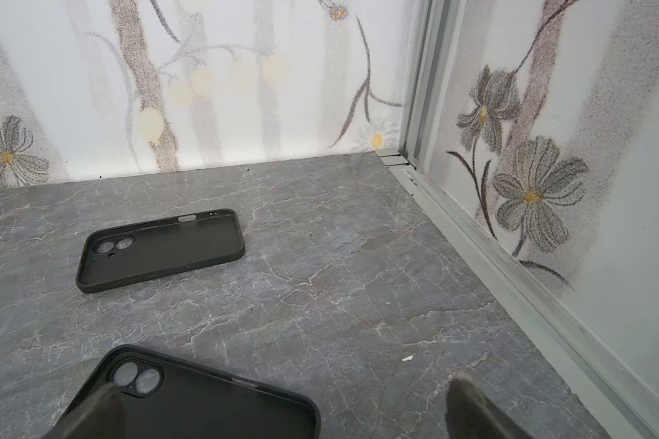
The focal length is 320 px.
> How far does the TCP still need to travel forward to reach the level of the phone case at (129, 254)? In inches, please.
8.0 in
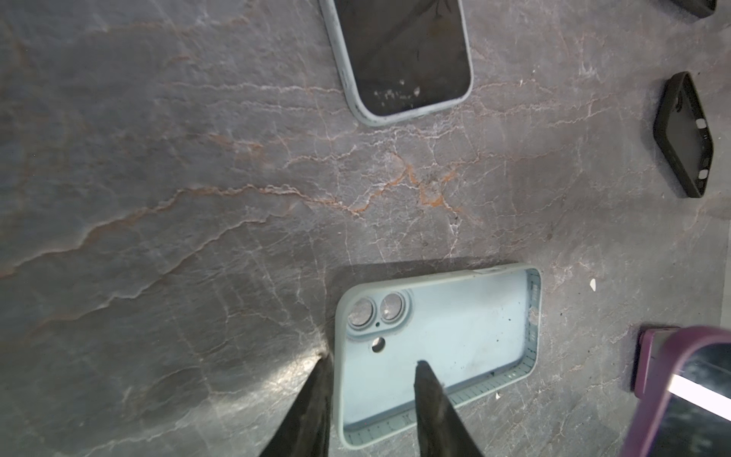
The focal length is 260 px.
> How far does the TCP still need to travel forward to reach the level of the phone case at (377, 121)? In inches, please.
2.5 in
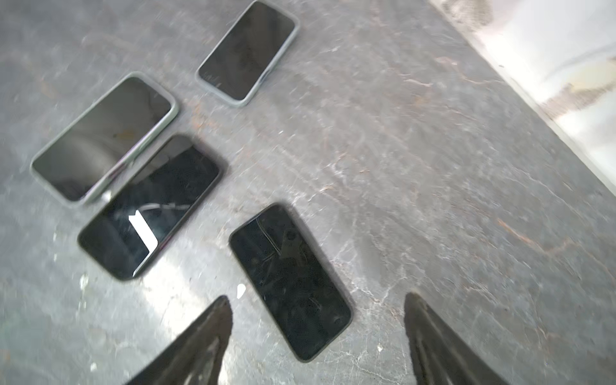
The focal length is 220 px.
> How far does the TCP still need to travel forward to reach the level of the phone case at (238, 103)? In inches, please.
9.0 in
